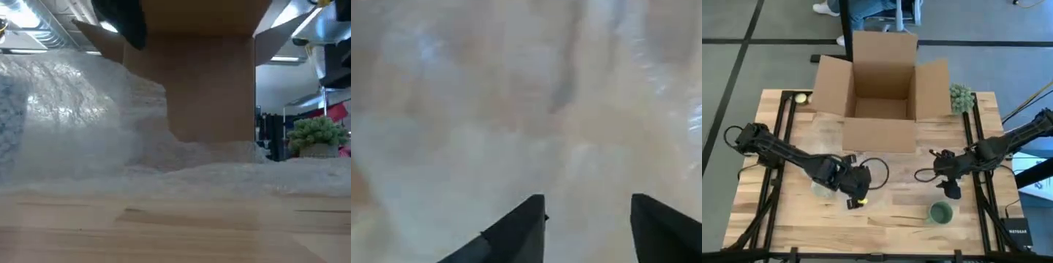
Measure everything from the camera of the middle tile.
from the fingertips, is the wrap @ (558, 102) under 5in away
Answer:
no
